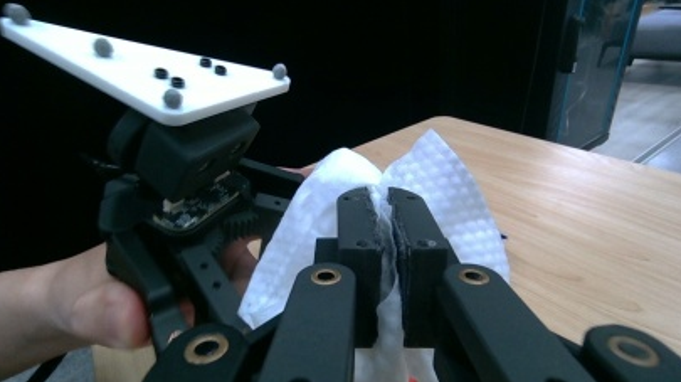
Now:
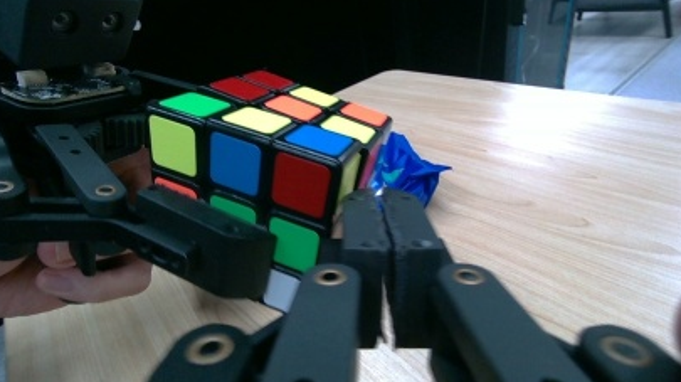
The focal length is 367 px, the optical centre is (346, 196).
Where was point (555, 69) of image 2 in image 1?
[601, 117]
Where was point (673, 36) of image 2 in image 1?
out of view
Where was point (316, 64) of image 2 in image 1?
[363, 94]
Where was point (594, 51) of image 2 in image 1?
[643, 99]
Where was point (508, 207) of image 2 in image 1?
[558, 280]
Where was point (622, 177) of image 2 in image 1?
[676, 263]
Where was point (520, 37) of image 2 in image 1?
[568, 84]
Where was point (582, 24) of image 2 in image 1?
[633, 70]
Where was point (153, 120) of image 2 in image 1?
moved
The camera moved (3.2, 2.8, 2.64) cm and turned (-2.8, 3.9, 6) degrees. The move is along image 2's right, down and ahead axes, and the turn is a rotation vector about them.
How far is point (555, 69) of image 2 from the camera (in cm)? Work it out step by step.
Same point in image 1: (601, 117)
Lens distortion: small
Corrected for the turn = (601, 117) rotated by (2.8, -3.9, -6) degrees = (559, 78)
Disparity in y = 78 - 69 = 9 px, too small to triangulate
Depth ~ 174.6 cm
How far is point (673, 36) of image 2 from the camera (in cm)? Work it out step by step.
Same point in image 1: out of view, so can't triangulate
Depth ~ 237.4 cm
